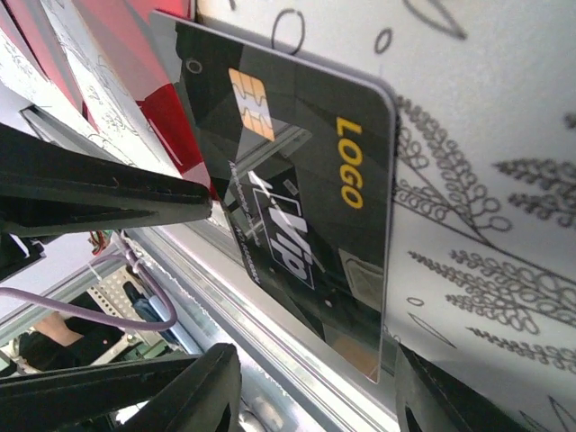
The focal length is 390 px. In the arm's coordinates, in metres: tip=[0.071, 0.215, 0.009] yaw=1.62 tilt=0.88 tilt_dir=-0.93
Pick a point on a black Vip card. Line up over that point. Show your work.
Black Vip card: at (292, 121)
Going straight down, the gripper lands at: (343, 336)
Gap right in the image ≈ -0.012 m
Gap up in the image ≈ 0.061 m
Image right, in the arm's axes = (cos(yaw), sin(yaw)) = (cos(1.62), sin(1.62)) = (-0.049, 0.999)
Image up, in the arm's axes = (-sin(yaw), cos(yaw)) = (-0.999, -0.049)
Move = gap right × image right + gap up × image up = -0.012 × (-0.049, 0.999) + 0.061 × (-0.999, -0.049) = (-0.060, -0.015) m
Target = tip + move = (0.071, 0.215) + (-0.060, -0.015) = (0.011, 0.200) m
Length of the move = √((-0.060)² + (-0.015)²) = 0.062 m
Lined up before the move (within 0.02 m)? 0.062 ≥ 0.02, so no
